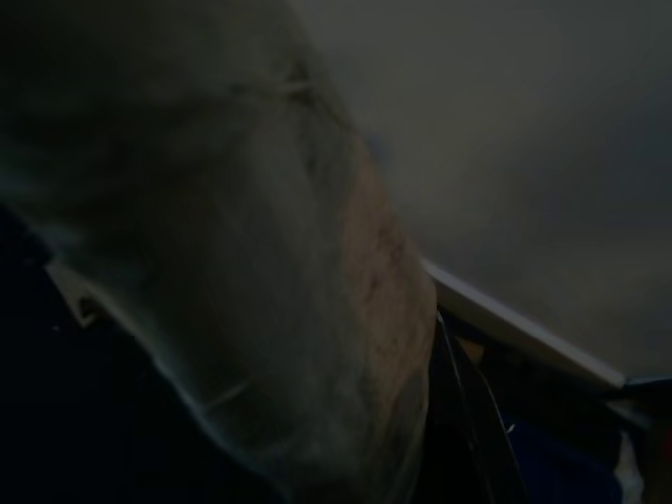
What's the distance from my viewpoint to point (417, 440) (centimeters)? 6.6 cm
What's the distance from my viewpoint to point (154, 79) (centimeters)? 5.9 cm
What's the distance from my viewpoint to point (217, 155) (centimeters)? 6.5 cm
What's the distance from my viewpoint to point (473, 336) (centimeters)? 68.4 cm
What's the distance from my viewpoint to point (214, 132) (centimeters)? 6.5 cm
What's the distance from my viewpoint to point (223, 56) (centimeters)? 6.6 cm
